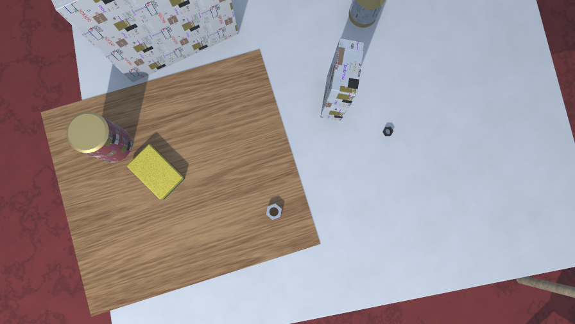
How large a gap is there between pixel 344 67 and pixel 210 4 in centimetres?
23.6

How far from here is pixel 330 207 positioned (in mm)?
820

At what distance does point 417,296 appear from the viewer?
2.635 feet

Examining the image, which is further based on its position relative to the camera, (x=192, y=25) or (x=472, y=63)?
(x=472, y=63)

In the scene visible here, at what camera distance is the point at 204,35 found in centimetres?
79.7

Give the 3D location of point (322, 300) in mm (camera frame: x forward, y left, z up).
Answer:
(799, -62, -245)

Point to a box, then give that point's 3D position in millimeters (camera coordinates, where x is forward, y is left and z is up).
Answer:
(343,79), at (666, -82, 122)

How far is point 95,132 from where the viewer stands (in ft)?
2.313

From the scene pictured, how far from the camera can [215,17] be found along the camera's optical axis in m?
0.754

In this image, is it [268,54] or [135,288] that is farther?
[268,54]

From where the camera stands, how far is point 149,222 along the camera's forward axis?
0.809 metres

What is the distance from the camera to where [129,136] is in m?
0.819

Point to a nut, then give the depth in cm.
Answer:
[273,206], 80.3 cm

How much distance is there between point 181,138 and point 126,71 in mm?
150

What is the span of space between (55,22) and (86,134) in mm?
1123

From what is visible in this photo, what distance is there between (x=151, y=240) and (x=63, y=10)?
1.347ft

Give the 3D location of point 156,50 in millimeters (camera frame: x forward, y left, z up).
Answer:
(769, 223, 190)

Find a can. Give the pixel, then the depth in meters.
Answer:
[98, 137], 0.704 meters

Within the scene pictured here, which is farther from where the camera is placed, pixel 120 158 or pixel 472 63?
pixel 472 63

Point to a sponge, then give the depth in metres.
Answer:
[156,171], 0.797 metres

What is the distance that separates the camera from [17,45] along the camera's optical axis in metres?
1.584
